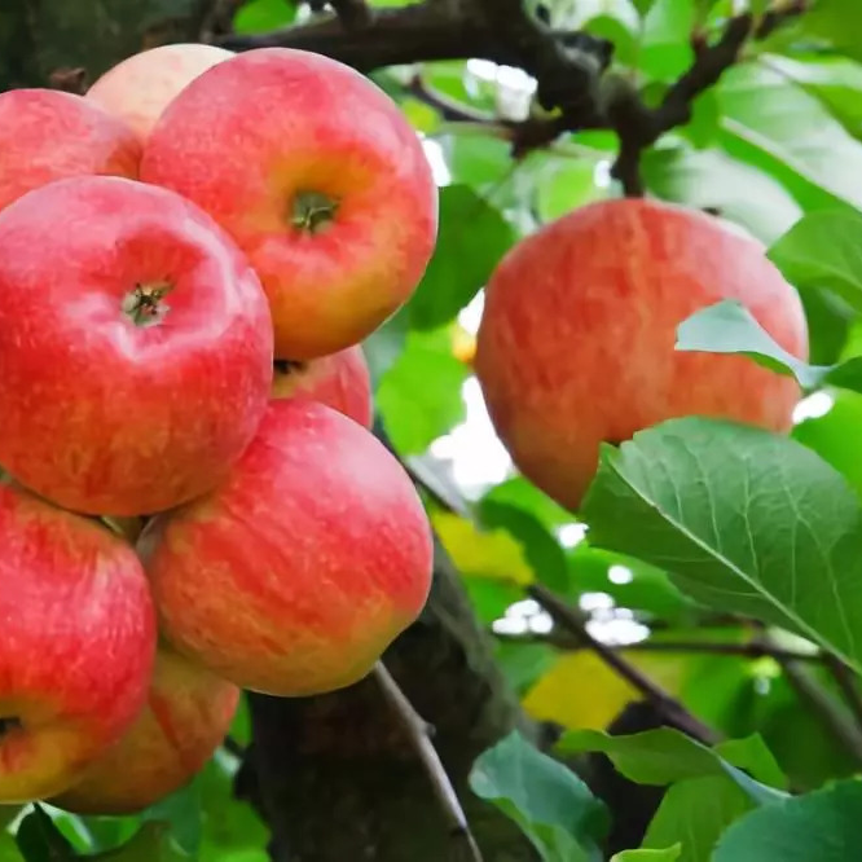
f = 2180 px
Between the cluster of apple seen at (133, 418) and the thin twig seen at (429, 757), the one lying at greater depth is the thin twig.
